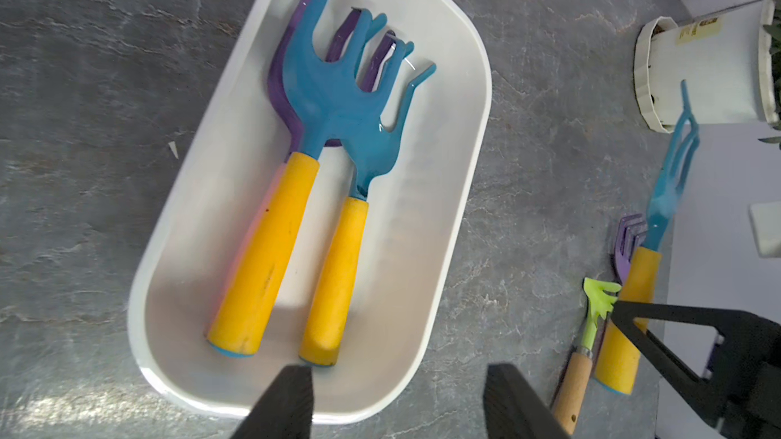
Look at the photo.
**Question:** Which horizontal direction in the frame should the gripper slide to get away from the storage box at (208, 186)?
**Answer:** right

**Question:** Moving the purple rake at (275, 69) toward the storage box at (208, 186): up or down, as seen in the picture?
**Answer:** down

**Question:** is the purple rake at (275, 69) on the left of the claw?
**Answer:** Yes

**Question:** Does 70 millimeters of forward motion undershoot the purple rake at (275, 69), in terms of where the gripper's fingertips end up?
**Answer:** Yes

